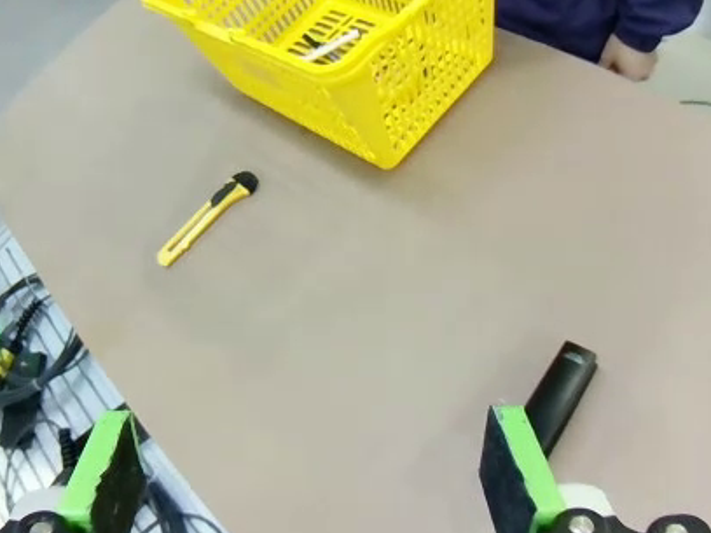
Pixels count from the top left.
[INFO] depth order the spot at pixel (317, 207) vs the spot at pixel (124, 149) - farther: the spot at pixel (124, 149)
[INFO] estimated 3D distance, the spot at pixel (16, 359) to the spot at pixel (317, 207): 56.1 cm
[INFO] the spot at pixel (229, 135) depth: 76.4 cm
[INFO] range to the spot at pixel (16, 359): 87.3 cm
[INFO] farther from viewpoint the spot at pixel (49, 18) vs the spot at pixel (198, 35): the spot at pixel (49, 18)
